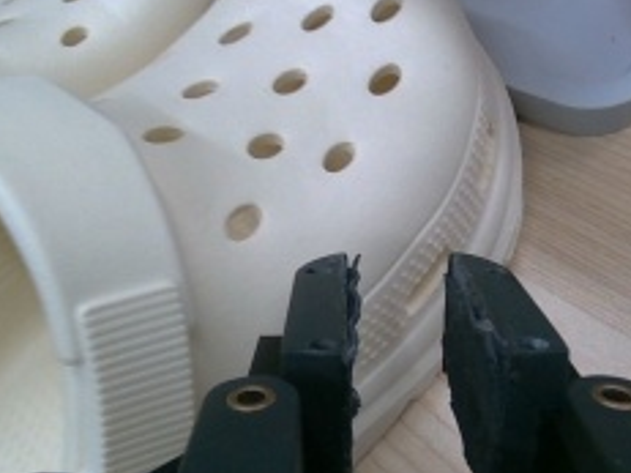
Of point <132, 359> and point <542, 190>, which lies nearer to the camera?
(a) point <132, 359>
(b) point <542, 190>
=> (a) point <132, 359>
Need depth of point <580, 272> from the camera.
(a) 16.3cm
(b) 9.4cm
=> (a) 16.3cm
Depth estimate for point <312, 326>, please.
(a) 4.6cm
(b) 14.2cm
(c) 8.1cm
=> (c) 8.1cm
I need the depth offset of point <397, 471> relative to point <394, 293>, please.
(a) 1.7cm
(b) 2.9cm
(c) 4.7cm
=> (b) 2.9cm
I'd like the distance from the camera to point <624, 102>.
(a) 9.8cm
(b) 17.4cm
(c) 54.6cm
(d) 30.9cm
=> (b) 17.4cm
